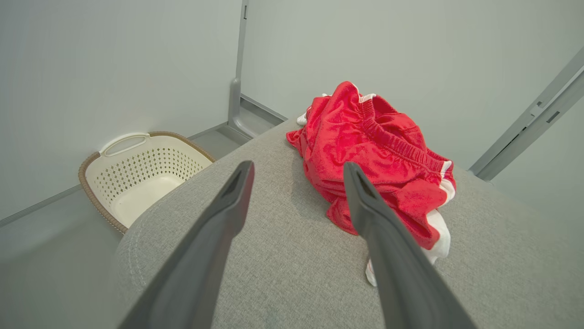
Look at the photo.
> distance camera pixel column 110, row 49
428 millimetres
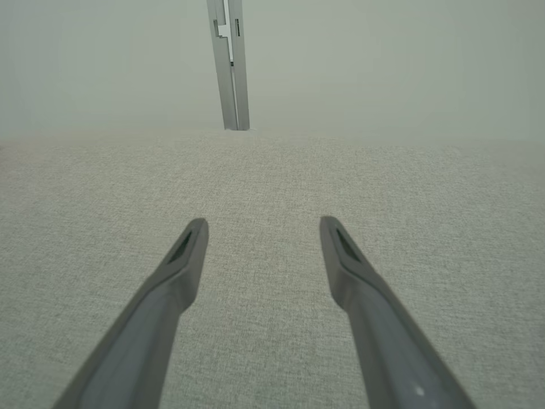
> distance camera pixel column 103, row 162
351 millimetres
